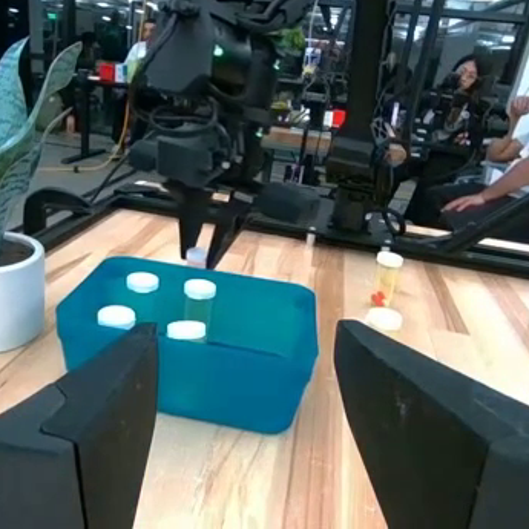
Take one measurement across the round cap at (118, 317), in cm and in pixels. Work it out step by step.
Real size: about 2.7 cm
Opposite edges: (97, 317), (135, 317)
Size in pixels = 135 - 97 = 38 px
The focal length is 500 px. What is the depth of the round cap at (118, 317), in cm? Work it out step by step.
Distance = focal length * real size / size in pixels = 500 * 2.7 / 38 = 35.5 cm
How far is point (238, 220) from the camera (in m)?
0.46
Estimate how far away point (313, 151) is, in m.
2.15
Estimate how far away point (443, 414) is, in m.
0.07
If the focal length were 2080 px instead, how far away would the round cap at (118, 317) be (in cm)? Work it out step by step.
Distance = focal length * real size / size in pixels = 2080 * 2.7 / 38 = 147.8 cm
